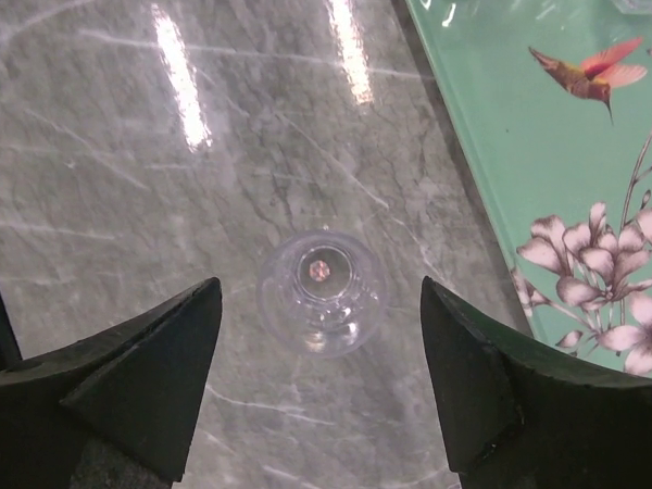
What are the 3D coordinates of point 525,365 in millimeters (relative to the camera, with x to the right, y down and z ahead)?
(35, 21, 75)

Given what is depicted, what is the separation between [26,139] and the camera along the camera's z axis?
0.28 meters

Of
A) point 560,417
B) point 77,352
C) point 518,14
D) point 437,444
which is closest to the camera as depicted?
point 560,417

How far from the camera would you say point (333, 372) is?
0.29m

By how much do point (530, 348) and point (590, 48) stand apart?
0.25m

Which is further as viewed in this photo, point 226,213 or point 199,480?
point 199,480

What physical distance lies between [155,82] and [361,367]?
228 mm

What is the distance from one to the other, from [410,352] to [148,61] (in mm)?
253

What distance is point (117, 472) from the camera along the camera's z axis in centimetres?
8.2

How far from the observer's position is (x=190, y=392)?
0.12 meters

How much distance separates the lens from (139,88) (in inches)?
10.69

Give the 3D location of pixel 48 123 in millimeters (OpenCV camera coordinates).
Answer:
(-180, -79, 276)

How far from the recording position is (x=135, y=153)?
10.87 inches

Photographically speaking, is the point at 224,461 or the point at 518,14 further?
the point at 224,461

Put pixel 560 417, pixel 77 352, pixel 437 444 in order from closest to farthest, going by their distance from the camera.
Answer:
pixel 560 417 < pixel 77 352 < pixel 437 444

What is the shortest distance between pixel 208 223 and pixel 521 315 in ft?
0.70

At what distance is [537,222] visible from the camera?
0.880 feet

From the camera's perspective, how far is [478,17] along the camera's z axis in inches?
10.08

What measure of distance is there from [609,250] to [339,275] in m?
0.17

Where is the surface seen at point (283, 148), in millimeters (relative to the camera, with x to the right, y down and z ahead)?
(-27, -61, 272)

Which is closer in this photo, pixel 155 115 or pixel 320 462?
pixel 155 115

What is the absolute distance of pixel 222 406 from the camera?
0.29 metres

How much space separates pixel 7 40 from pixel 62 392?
30.4cm
